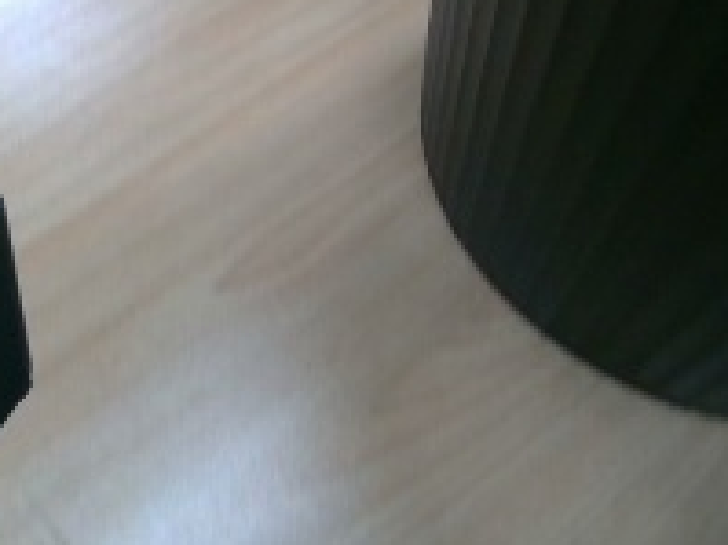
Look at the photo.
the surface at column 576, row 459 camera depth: 21 centimetres
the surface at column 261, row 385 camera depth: 21 centimetres
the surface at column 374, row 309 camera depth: 23 centimetres
